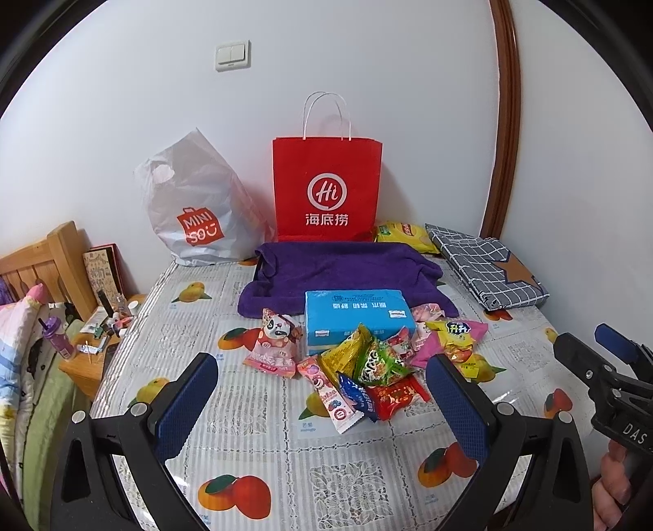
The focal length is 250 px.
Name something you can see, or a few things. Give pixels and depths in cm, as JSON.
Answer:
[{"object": "pink stick pack", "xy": [332, 396], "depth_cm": 27.4}, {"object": "blue box", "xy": [356, 320], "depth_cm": 33.4}, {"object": "snacks", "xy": [367, 364], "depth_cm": 29.4}, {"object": "table", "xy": [253, 412], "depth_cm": 26.9}]

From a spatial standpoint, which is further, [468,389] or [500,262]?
[500,262]

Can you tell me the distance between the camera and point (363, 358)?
30.3cm

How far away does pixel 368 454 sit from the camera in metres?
0.23

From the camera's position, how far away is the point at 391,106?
512 mm

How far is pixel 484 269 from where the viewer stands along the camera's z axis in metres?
0.54

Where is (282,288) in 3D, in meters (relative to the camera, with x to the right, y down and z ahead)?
(-0.076, 0.009, 0.476)

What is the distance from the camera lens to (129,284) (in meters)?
0.71

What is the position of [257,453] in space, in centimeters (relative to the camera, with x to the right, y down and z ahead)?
(-7.3, 19.0, 22.8)

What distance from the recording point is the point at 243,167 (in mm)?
570

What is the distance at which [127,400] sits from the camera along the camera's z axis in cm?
24.9

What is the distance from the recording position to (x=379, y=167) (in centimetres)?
48.0

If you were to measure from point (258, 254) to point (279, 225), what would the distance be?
81 mm

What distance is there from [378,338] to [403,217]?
1.559ft

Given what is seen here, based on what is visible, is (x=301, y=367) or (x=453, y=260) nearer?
(x=301, y=367)

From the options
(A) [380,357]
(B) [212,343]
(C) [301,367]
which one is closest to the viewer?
(A) [380,357]

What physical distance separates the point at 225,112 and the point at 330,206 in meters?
0.37

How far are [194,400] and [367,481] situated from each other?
0.23 metres
